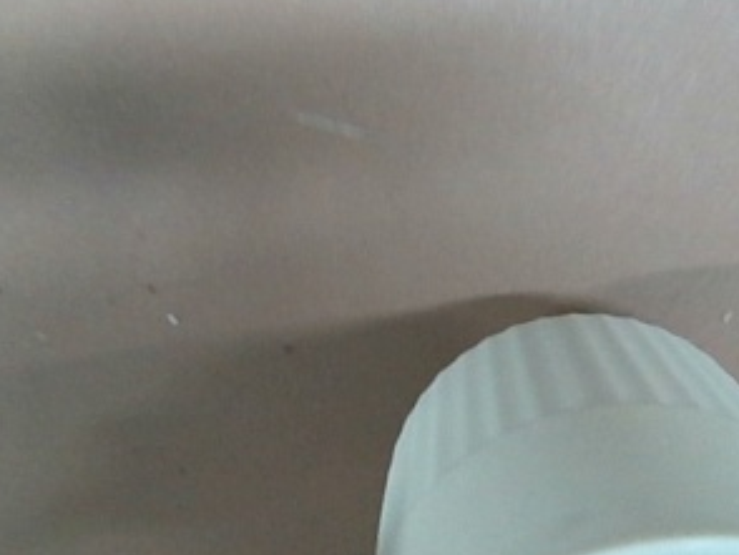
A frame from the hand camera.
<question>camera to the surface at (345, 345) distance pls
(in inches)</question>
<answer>8.7 in</answer>
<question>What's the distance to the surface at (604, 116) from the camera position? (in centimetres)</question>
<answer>20.3 cm</answer>
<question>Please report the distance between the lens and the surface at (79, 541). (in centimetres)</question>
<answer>24.0 cm</answer>
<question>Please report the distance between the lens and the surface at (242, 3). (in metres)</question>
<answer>0.202 m</answer>
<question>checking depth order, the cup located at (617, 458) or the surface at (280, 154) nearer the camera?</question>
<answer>the cup located at (617, 458)</answer>
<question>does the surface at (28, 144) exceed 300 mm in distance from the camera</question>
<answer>nope</answer>
